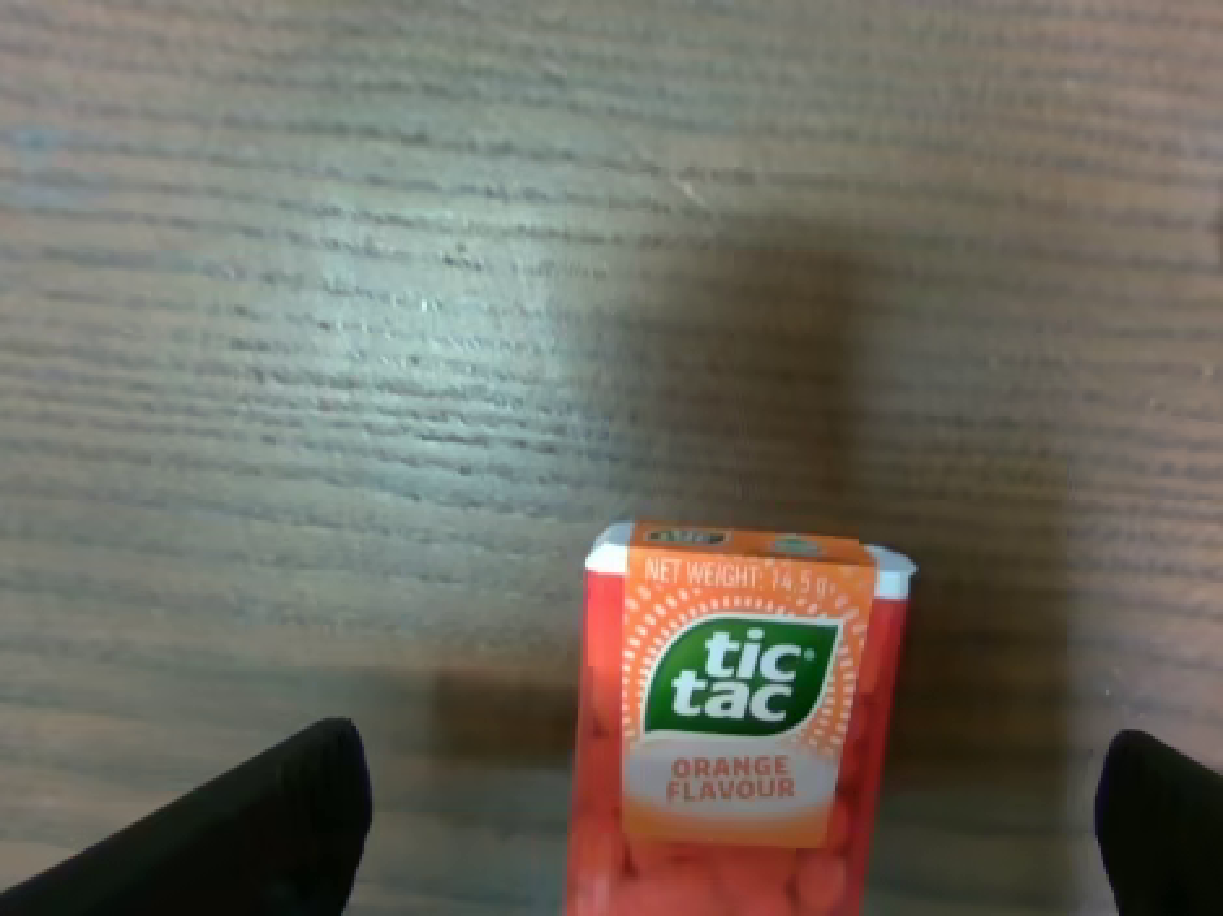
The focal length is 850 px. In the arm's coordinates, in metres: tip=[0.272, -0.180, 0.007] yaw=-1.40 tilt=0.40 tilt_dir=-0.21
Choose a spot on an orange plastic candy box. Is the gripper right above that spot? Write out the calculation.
Orange plastic candy box: pixel (740, 688)
Spot straight below the gripper: (717, 782)
Offset right in the picture ≈ 0.001 m
Offset up in the picture ≈ 0.014 m
Picture right, in the arm's axes = (cos(yaw), sin(yaw)) = (cos(-1.40), sin(-1.40)) = (0.170, -0.985)
Picture up, in the arm's axes = (-sin(yaw), cos(yaw)) = (0.985, 0.170)
Move = offset right × picture right + offset up × picture up = 0.001 × (0.170, -0.985) + 0.014 × (0.985, 0.170) = (0.014, 0.001) m
Target = tip + move = (0.272, -0.180) + (0.014, 0.001) = (0.286, -0.179) m
Length of the move = √(0.014² + 0.001²) = 0.014 m
Lined up (within 0.02 m)? 0.014 < 0.02, so yes
